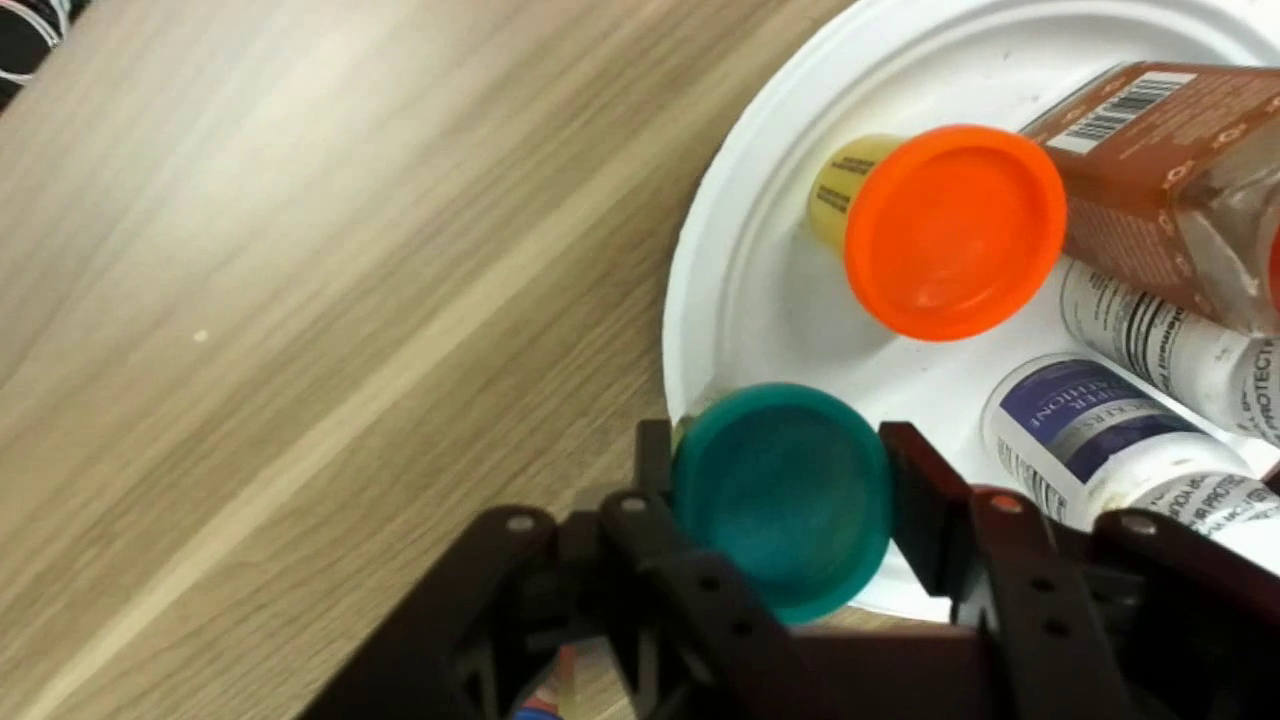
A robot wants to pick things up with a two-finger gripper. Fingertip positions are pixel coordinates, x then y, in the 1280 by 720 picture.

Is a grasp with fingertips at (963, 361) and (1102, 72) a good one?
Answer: No

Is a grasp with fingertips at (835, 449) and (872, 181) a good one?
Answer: No

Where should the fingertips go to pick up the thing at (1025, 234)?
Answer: [[836, 328], [992, 81]]

